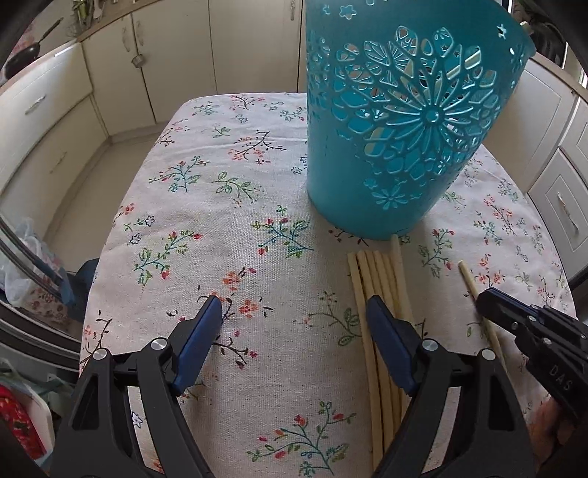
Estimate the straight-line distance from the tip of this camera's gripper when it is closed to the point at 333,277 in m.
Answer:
0.028

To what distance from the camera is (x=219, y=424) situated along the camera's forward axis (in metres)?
0.081

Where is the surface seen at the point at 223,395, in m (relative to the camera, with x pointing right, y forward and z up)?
(-0.035, 0.091, -0.080)

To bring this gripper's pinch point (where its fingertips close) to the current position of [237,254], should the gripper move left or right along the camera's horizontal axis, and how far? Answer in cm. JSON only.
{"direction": "left", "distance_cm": 3.4}

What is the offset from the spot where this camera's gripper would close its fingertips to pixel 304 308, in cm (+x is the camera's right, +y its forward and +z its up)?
(0.7, -0.9, -0.4)

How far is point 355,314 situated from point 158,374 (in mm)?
103

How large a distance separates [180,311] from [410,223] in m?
0.154

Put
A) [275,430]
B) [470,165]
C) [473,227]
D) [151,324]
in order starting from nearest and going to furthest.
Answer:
[275,430], [151,324], [473,227], [470,165]

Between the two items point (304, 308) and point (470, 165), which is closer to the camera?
point (304, 308)

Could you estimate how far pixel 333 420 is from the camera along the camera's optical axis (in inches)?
3.39

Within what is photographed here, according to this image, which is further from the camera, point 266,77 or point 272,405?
point 266,77

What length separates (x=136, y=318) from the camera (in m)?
0.107

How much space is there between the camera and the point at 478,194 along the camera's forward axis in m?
0.191

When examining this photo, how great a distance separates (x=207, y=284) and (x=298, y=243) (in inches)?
2.45

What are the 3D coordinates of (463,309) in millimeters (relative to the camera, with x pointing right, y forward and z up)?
(121, 121, -50)

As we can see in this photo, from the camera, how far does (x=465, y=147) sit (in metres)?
0.075

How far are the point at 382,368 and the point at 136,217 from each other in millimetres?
197

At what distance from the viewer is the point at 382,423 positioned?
8.4 cm

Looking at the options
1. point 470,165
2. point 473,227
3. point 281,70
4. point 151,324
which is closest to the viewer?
point 151,324

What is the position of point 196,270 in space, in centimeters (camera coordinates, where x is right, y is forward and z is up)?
(-5.9, 12.9, -1.9)

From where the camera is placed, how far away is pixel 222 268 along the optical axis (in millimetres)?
131

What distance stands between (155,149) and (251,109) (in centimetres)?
12.5

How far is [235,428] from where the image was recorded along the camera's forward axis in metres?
0.081

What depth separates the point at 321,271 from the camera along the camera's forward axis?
0.444ft

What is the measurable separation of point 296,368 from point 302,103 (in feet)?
0.959

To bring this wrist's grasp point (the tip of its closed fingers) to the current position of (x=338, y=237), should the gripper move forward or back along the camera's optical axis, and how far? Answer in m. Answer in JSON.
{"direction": "forward", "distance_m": 0.019}

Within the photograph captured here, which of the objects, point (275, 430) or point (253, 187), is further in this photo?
point (253, 187)
